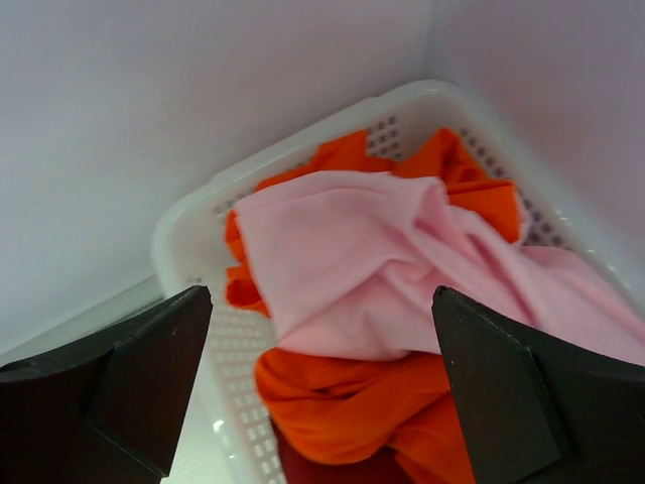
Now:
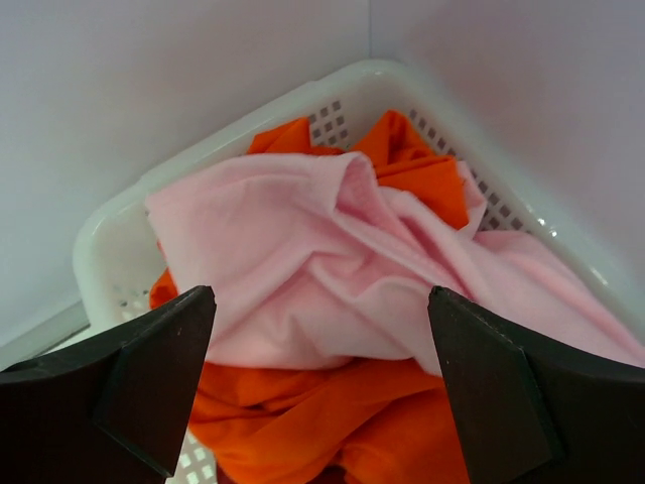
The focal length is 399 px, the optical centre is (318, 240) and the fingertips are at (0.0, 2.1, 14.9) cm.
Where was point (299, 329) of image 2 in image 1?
[370, 324]
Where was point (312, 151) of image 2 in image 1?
[376, 165]
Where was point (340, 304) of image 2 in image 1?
[408, 305]
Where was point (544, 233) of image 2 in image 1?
[584, 251]
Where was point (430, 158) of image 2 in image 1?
[490, 181]
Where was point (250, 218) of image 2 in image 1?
[331, 226]
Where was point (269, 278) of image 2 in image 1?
[346, 279]
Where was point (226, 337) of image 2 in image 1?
[300, 328]
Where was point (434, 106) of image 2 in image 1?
[485, 127]
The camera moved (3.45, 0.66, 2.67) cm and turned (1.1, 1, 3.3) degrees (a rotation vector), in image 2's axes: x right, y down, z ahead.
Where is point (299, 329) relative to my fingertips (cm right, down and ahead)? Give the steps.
In image 1: (370, 324)
Lens distortion: small
Corrected for the turn = (370, 324) rotated by (-1.1, -1, -3.3) degrees = (368, 329)
Disparity in x = 368 - 299 = 69 px
Pixels from centre = 368 - 318 = 50 px
Depth = (focal length * move right - pixels from centre * move ahead) / disparity = (399 * 3.45 - 50 * 2.67) / 69 = (1376.55 - 133.5) / 69 = 1243.05 / 69 = 18.0 cm
Right of the camera = (x - centre x) * depth / focal length = (299 - 318) * 18.0 / 399 = -0.9 cm
Down from the camera = (y - centre y) * depth / focal length = (329 - 240) * 18.0 / 399 = 4.0 cm
Offset = (right, down, depth) - fingertips = (-0.9, 4.0, 18.0) - (0.0, 2.1, 14.9) = (-0.9, 1.9, 3.1) cm
Is that point where the fingertips would close? no
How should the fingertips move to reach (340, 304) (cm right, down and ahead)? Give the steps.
In image 1: (408, 305)
Lens distortion: small
Corrected for the turn = (408, 305) rotated by (-1.1, -1, -3.3) degrees = (405, 308)
Disparity in x = 405 - 340 = 65 px
Pixels from centre = 405 - 318 = 87 px
Depth = (focal length * move right - pixels from centre * move ahead) / disparity = (399 * 3.45 - 87 * 2.67) / 65 = (1376.55 - 232.29) / 65 = 1144.26 / 65 = 17.6 cm
Right of the camera = (x - centre x) * depth / focal length = (340 - 318) * 17.6 / 399 = 1.0 cm
Down from the camera = (y - centre y) * depth / focal length = (304 - 240) * 17.6 / 399 = 2.8 cm
Offset = (right, down, depth) - fingertips = (1.0, 2.8, 17.6) - (0.0, 2.1, 14.9) = (1.0, 0.7, 2.7) cm
Is that point where the fingertips would close? no
